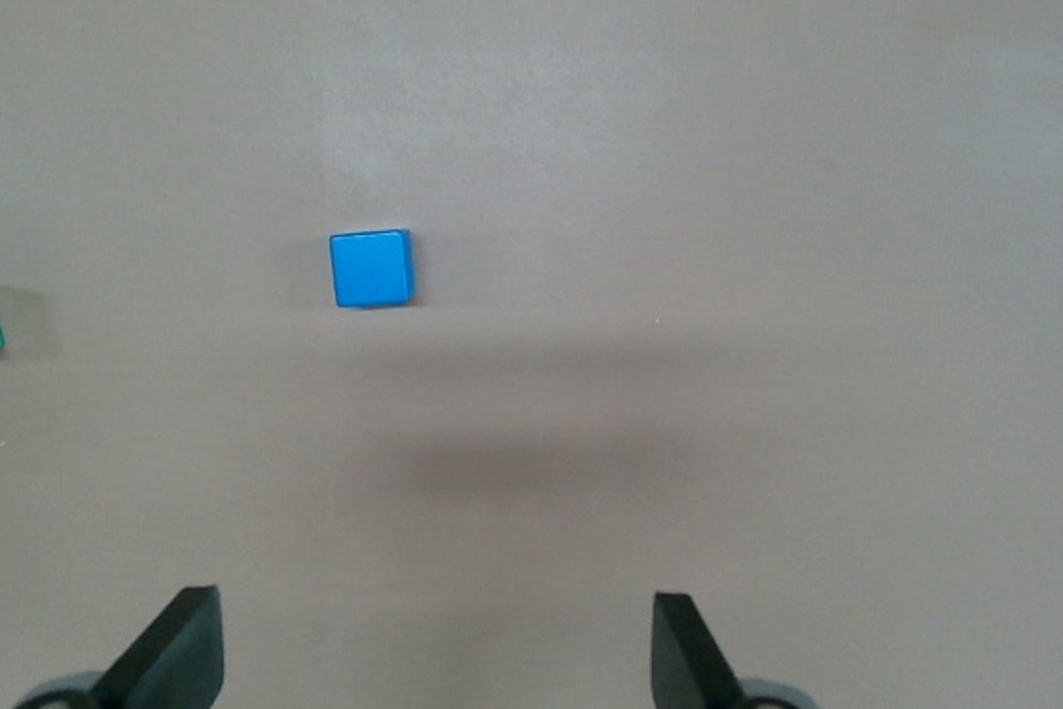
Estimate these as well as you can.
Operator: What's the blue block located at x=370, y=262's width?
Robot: About 5.3 centimeters.
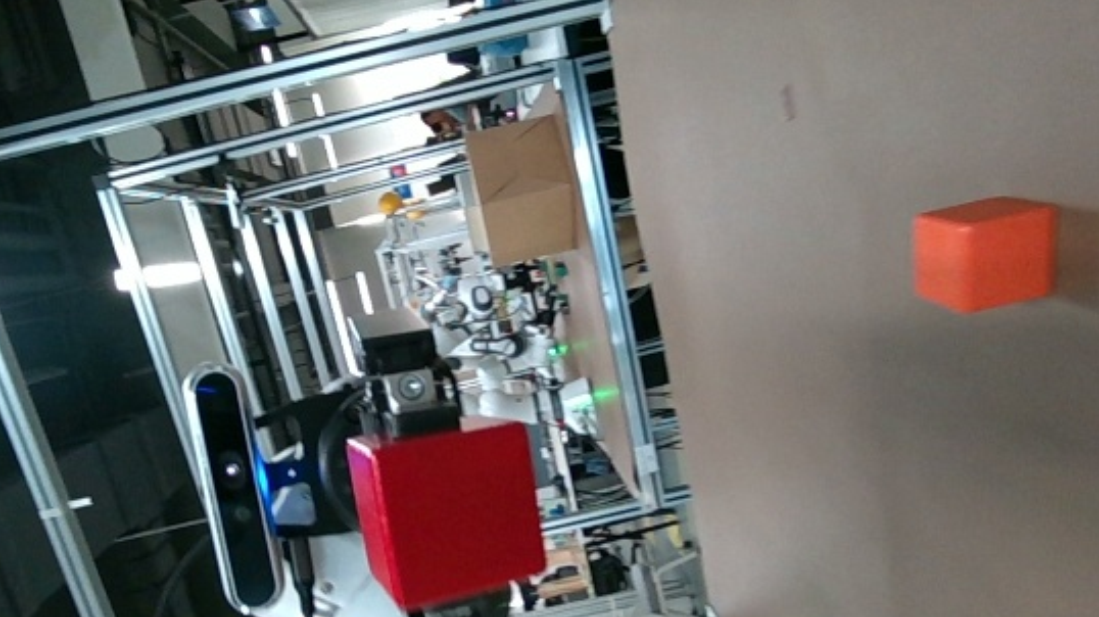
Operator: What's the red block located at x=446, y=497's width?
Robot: About 6.3 centimeters.
